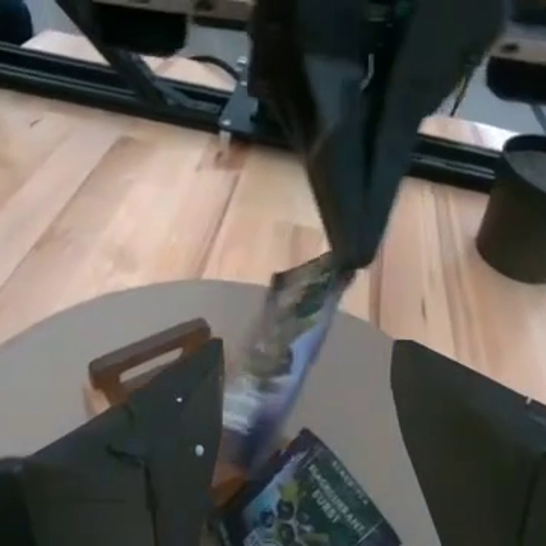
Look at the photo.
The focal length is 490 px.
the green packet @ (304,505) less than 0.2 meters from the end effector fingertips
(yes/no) Yes
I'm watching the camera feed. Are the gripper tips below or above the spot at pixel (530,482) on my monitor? Above
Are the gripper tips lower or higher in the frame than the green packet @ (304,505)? Higher
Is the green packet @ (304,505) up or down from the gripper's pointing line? Down
